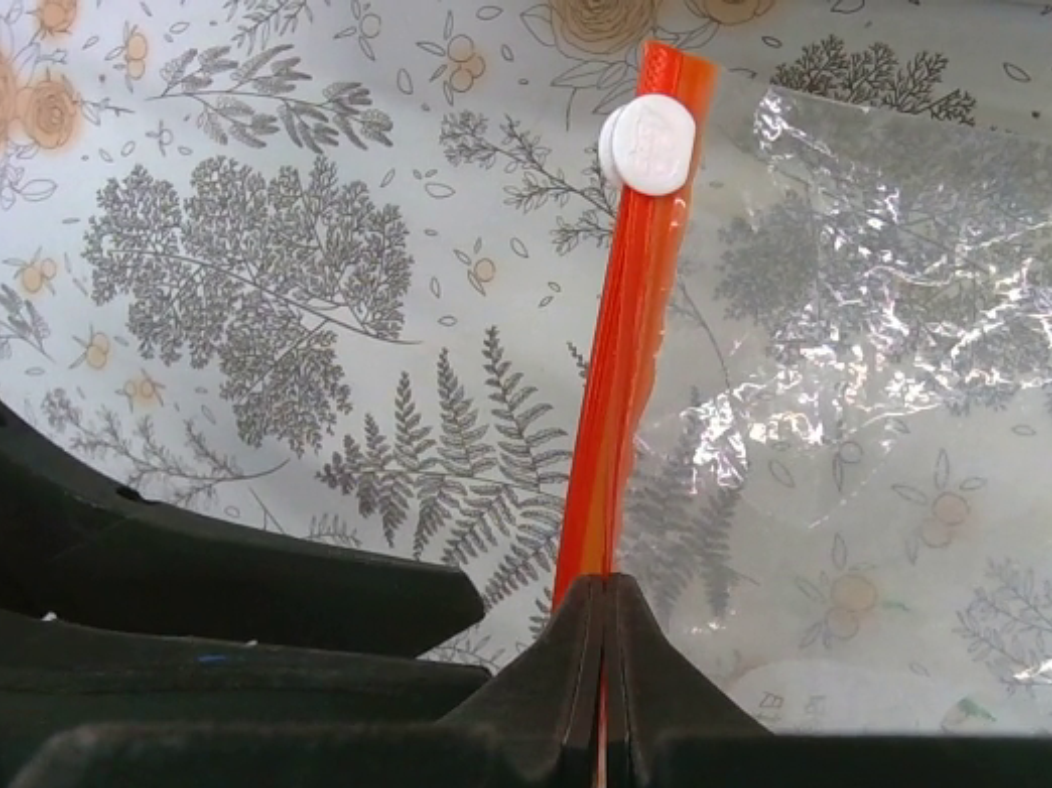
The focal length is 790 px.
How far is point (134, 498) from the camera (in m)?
0.174
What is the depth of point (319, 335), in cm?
28.7
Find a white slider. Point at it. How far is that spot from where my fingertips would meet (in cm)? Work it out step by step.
Where the fingertips would meet: at (606, 594), depth ≈ 14.9 cm
White slider: at (651, 148), depth ≈ 13.3 cm
Forward = object depth - fingertip depth = 13.3 - 14.9 = -1.6 cm
Right of the fingertips ≈ 0.8 cm
Down from the fingertips ≈ -7.7 cm
Distance = √(forward² + right² + down²) = √((-1.6)² + 0.8² + (-7.7)²) = 7.9 cm
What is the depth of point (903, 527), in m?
0.228
